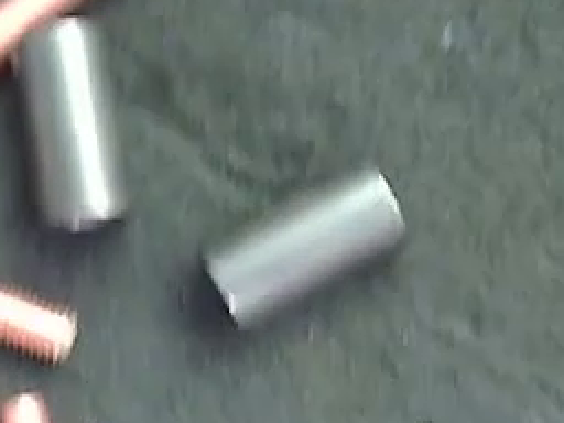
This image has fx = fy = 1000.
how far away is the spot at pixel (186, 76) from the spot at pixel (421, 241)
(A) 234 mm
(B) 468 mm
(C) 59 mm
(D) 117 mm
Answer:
C
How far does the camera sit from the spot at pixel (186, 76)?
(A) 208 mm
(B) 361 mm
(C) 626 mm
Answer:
A
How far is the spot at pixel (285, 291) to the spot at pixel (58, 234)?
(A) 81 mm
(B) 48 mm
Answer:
B
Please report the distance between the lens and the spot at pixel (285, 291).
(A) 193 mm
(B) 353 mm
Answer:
A
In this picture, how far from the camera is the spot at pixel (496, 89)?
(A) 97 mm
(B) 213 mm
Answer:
B
